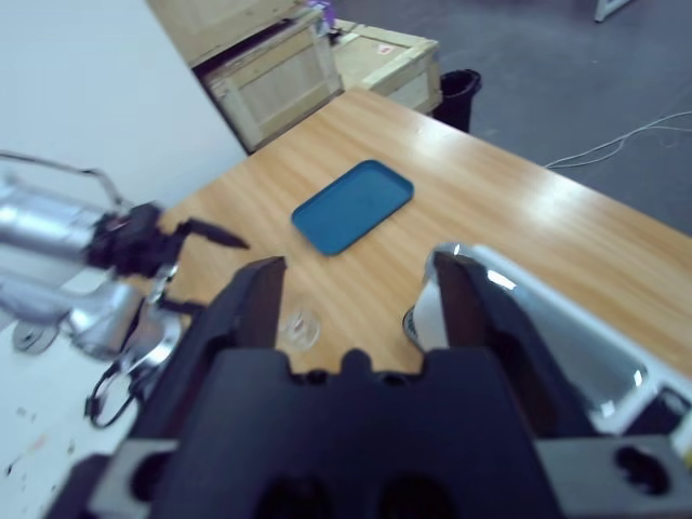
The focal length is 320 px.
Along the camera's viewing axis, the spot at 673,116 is 58.6 inches out.
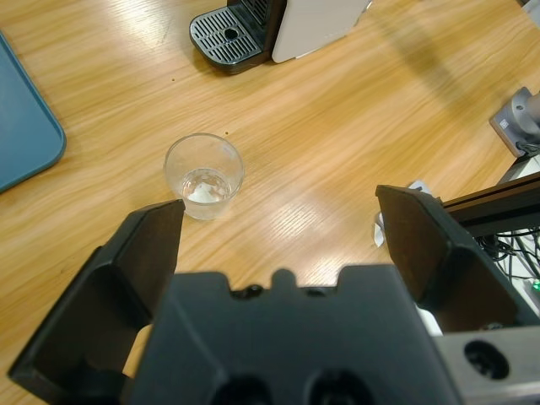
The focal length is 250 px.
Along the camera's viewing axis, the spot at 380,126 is 16.2 inches out.
